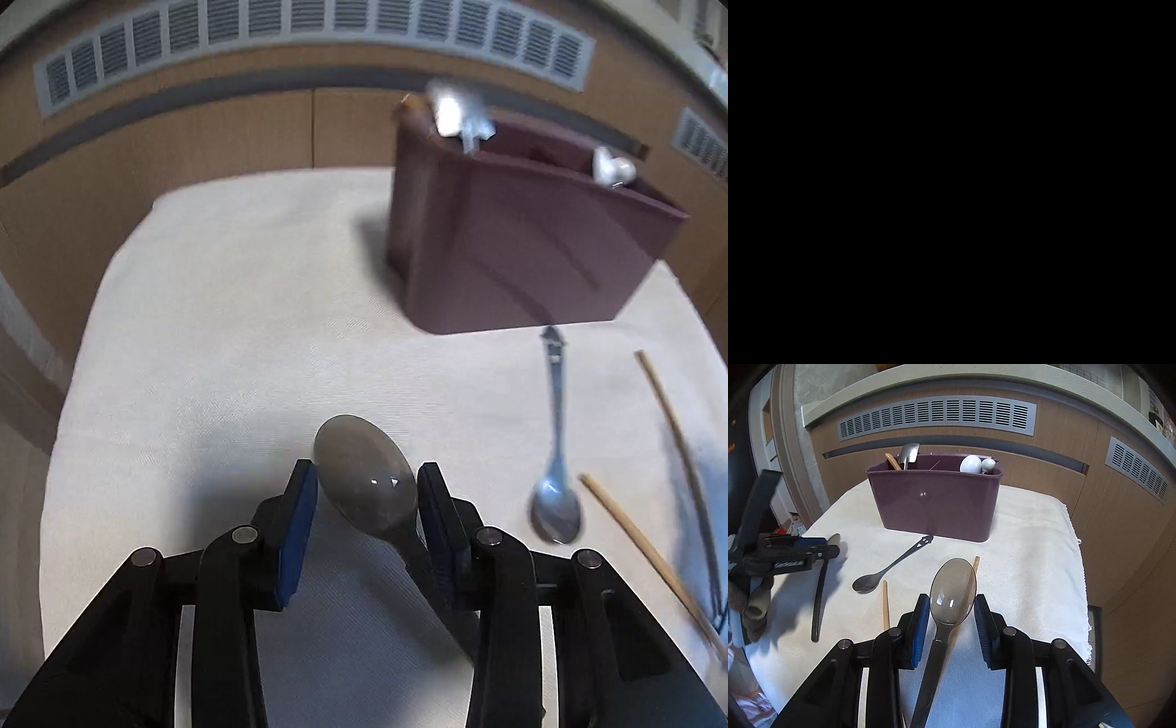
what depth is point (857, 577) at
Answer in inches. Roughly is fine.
about 8 inches
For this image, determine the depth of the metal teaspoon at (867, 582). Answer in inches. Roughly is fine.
about 8 inches
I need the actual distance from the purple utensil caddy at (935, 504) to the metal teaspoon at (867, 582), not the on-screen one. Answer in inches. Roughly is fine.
about 5 inches
